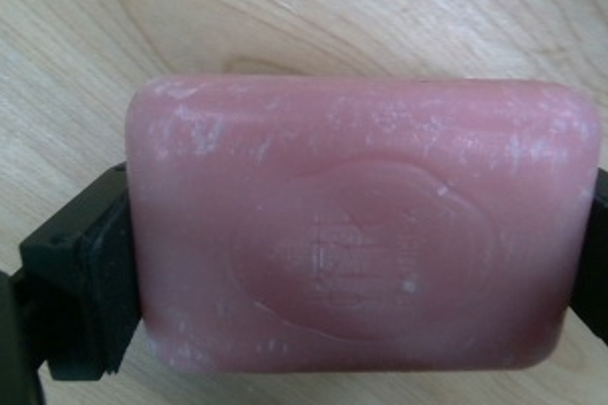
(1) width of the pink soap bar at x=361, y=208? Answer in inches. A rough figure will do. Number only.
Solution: 2
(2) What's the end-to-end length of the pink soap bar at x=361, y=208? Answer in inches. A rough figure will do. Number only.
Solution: 3
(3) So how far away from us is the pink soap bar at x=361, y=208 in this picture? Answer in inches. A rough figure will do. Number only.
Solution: 3
